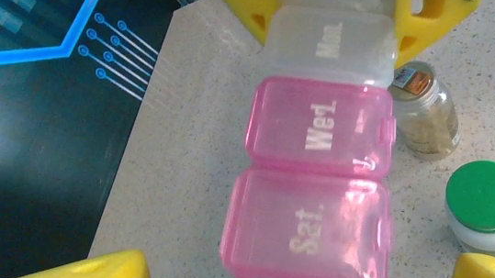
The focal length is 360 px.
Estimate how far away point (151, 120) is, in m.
0.614
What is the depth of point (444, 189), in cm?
31.6
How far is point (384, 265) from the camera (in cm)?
8.2
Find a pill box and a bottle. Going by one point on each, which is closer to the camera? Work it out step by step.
Pill box: at (313, 231), depth ≈ 8.5 cm
Bottle: at (490, 205), depth ≈ 19.4 cm
Depths: 8.5 < 19.4
Closer to the camera: pill box
